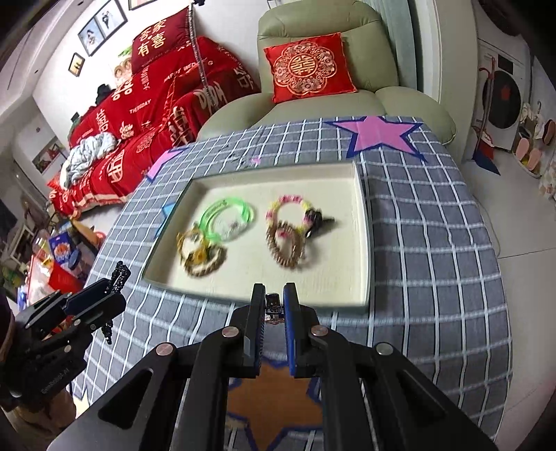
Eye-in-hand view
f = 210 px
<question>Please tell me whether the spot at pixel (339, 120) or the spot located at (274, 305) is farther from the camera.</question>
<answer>the spot at pixel (339, 120)</answer>
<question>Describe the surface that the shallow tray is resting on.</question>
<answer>The tray rests on a dark grey cloth with a white pattern and large stars on it.</answer>
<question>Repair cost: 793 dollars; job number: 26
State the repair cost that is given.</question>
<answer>The repair cost is 793 dollars.</answer>
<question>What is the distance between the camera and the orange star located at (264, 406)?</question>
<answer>166 millimeters</answer>
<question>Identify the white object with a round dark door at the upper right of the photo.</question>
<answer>It is a front-loading washing machine.</answer>
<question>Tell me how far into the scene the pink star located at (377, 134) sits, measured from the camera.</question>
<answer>366 millimeters</answer>
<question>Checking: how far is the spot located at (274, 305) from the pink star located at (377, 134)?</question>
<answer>413 millimeters</answer>
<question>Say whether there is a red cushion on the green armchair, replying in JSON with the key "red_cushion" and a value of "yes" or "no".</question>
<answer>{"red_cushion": "yes"}</answer>
